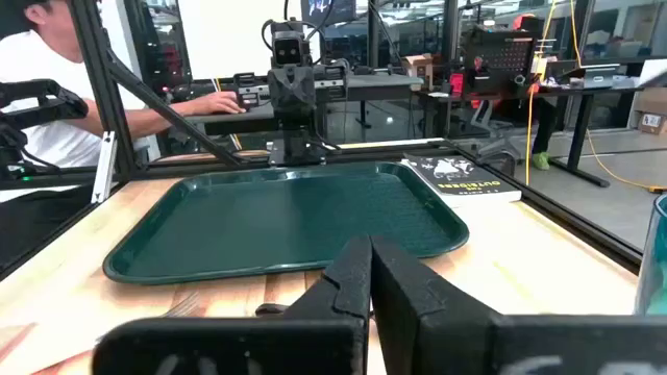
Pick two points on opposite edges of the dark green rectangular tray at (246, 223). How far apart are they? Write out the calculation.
Real size ≈ 44.5 cm
Opposite edges: (128, 234), (444, 203)
Size in the image = √((444 − 128)² + (234 − 203)²) = 318 px
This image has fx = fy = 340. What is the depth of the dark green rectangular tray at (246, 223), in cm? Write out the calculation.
Distance = focal length × real size ÷ size in the image = 340 × 44.5 ÷ 318 = 47.6 cm
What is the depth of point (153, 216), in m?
0.505
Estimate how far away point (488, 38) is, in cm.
211.0
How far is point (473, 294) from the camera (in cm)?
35.9
